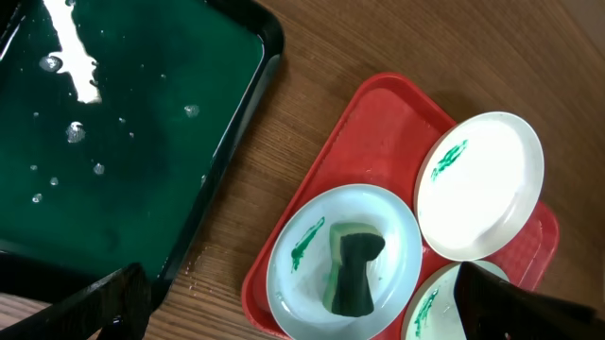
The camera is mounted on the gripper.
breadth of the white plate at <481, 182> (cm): 18
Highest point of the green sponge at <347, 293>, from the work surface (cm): 4
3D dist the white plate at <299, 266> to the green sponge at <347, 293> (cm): 6
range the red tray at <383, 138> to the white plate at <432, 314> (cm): 25
